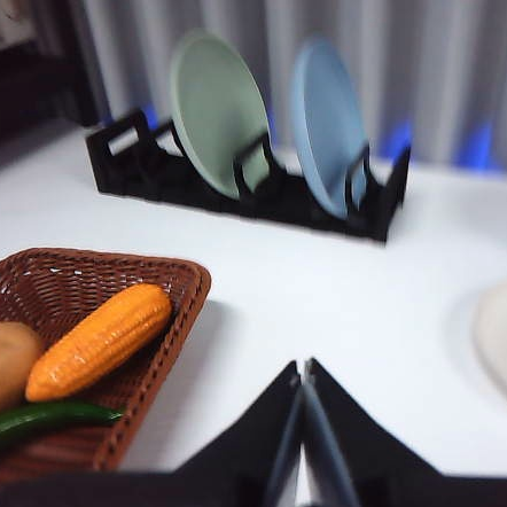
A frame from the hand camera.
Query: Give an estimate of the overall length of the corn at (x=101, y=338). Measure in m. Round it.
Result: It measures roughly 0.13 m.
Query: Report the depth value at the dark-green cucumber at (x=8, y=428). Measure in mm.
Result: 338 mm or so.
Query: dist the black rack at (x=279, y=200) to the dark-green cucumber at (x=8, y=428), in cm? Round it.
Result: ~39 cm
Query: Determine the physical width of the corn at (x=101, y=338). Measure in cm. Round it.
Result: Around 4 cm across.
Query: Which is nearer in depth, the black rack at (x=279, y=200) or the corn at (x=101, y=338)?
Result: The corn, it seems.
